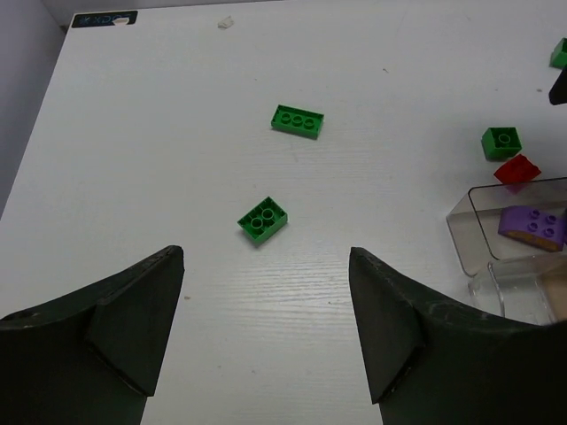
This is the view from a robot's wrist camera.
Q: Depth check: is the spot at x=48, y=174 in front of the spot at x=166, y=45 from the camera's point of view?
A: yes
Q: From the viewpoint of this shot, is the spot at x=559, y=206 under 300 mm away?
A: no
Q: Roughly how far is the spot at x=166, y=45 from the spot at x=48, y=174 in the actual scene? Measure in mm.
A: Looks like 267 mm.
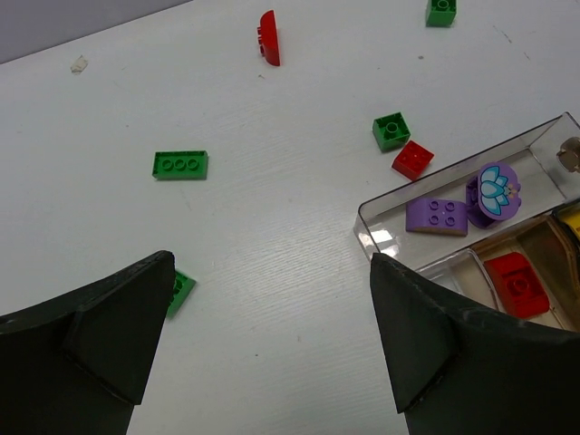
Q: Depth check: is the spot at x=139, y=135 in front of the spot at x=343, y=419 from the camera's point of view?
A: no
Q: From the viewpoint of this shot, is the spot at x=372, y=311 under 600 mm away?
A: yes
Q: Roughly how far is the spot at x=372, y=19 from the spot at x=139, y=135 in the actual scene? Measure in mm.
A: Looks like 348 mm.
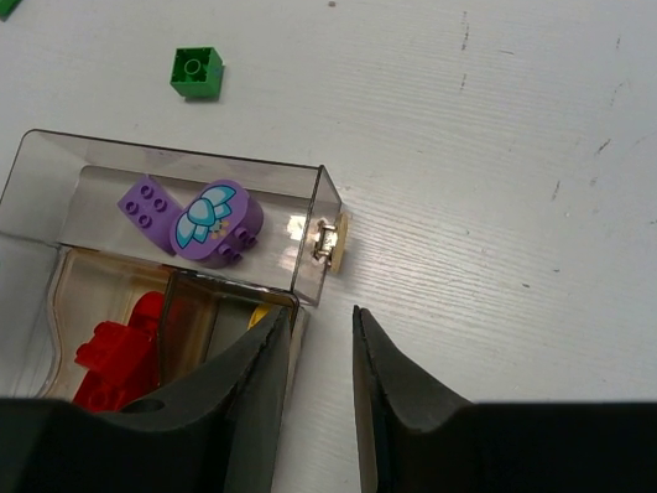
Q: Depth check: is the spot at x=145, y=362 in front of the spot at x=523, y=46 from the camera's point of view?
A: yes
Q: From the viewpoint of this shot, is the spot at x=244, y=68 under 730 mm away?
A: yes
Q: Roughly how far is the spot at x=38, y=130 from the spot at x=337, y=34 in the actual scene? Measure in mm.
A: Looks like 233 mm.
